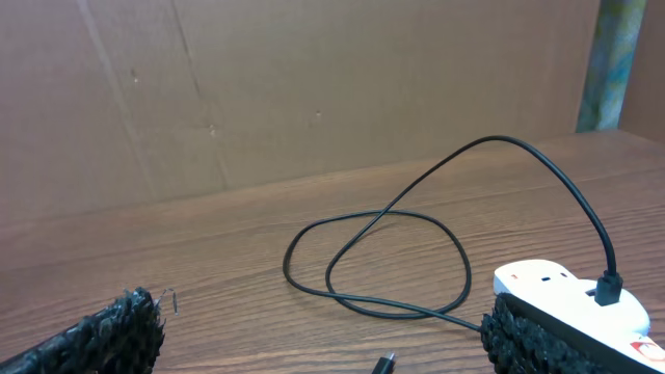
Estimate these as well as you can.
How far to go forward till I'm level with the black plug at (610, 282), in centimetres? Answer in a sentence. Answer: The approach depth from the fingertips to the black plug at (610, 282) is about 4.6 cm.
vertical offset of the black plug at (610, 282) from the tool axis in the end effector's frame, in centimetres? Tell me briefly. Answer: Go 2.9 cm down.
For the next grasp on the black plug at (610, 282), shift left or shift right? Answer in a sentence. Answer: To bring the tool in line with the black plug at (610, 282), nudge it right.
